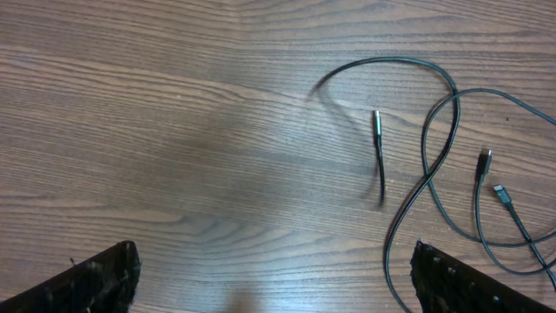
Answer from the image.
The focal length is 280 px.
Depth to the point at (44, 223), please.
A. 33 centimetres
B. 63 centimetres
A
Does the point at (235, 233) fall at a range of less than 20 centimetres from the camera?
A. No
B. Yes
A
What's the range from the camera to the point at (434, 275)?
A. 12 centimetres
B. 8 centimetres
B
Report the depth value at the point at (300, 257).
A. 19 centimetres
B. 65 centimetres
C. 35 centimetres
C
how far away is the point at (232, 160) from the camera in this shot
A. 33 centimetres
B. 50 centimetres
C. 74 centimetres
A
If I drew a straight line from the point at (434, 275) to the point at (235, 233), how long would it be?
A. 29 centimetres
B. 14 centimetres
A
